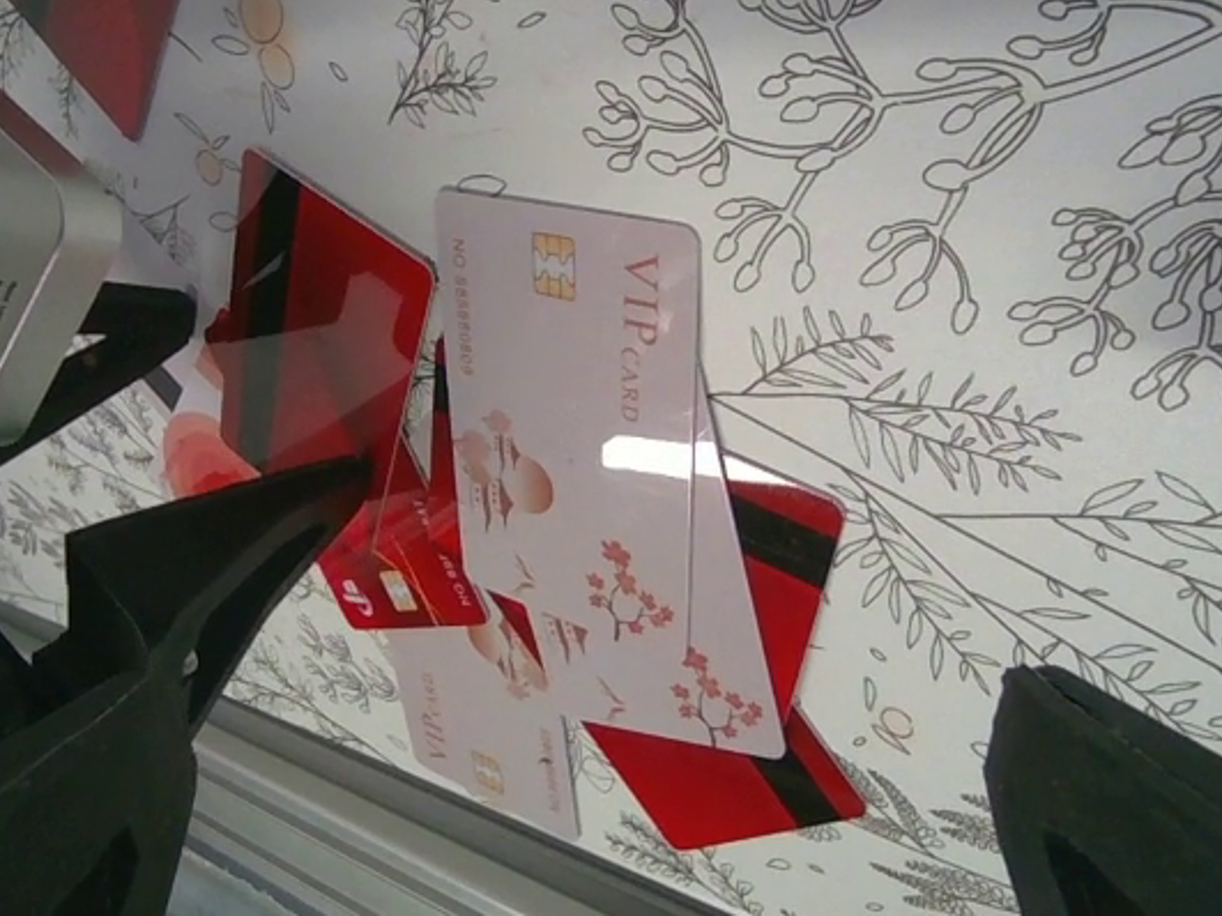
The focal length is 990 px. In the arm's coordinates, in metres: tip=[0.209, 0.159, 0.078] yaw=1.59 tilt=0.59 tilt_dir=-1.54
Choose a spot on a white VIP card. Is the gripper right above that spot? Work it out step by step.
White VIP card: at (564, 281)
Going straight down, the gripper lands at: (873, 416)
Error right in the image ≈ -0.056 m
Error up in the image ≈ 0.012 m
Image right, in the arm's axes = (cos(yaw), sin(yaw)) = (cos(1.59), sin(1.59)) = (-0.019, 1.000)
Image up, in the arm's axes = (-sin(yaw), cos(yaw)) = (-1.000, -0.019)
Move = error right · image right + error up · image up = -0.056 · (-0.019, 1.000) + 0.012 · (-1.000, -0.019) = (-0.011, -0.056) m
New position = tip + move = (0.209, 0.159) + (-0.011, -0.056) = (0.198, 0.103) m
Length of the move = √((-0.011)² + (-0.056)²) = 0.057 m
Lined up (within 0.02 m)? 0.057 ≥ 0.02, so no
